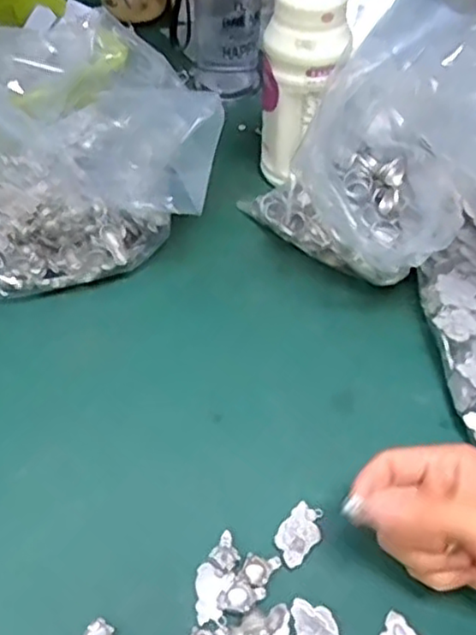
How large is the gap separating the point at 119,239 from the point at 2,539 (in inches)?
8.87

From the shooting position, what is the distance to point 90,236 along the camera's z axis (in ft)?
1.65

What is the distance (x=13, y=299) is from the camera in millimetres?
492

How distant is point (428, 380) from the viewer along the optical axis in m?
0.46

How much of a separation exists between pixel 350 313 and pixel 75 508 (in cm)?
23.6

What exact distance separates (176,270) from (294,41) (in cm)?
19.0

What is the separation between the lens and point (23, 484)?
16.06 inches

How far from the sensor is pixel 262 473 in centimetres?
41.6

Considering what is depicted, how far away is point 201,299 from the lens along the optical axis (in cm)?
50.4

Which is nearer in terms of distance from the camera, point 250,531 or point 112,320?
point 250,531

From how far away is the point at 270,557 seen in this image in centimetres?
38.0

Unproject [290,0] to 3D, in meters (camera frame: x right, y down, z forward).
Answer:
(0.037, -0.226, 0.478)

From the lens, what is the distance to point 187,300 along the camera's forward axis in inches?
19.82

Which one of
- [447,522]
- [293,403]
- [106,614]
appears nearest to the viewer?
[447,522]

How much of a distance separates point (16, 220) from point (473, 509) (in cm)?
36.7

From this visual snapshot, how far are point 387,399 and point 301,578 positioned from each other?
0.447ft

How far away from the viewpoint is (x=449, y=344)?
0.45 meters

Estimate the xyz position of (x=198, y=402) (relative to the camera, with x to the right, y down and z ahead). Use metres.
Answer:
(-0.026, 0.056, 0.449)

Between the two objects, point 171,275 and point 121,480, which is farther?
point 171,275

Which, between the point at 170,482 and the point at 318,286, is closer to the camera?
the point at 170,482

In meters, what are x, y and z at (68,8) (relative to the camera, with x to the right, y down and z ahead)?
(-0.163, -0.298, 0.649)

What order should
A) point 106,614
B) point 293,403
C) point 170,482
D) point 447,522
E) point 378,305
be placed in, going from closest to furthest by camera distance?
point 447,522 < point 106,614 < point 170,482 < point 293,403 < point 378,305

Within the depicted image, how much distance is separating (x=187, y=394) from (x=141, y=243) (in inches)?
5.26
